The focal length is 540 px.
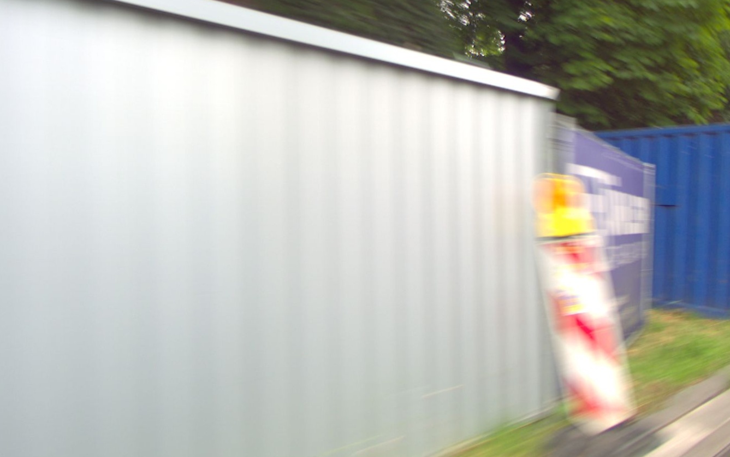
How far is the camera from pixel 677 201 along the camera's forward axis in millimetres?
6853

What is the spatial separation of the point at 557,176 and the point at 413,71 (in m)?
1.13

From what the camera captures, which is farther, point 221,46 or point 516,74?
point 516,74

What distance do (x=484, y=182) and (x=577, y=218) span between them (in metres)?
0.97

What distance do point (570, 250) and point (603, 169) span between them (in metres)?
1.32

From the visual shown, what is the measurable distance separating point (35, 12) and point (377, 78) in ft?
4.66

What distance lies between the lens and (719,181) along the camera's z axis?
6.48 m

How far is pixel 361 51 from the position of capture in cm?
247

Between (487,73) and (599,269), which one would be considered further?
(599,269)

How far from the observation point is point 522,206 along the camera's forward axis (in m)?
3.30

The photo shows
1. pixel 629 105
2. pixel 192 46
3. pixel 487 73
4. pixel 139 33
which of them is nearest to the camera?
pixel 139 33

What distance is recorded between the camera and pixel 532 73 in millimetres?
3128

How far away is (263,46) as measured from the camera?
7.24 feet

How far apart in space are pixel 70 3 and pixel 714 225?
7157 mm

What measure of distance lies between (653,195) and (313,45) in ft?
20.5

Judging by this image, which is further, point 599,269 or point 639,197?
point 639,197

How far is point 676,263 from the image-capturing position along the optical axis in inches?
271

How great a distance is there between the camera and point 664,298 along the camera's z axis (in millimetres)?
7025

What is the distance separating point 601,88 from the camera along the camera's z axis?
11234 mm

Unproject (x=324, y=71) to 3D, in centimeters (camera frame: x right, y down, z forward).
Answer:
(-18, -67, 241)

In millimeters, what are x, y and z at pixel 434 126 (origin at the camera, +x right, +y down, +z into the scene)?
(372, -521, 2828)

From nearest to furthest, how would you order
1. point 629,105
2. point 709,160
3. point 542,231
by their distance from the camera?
point 542,231 → point 709,160 → point 629,105

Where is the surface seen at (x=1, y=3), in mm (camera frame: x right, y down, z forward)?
(-1110, -663, 1675)
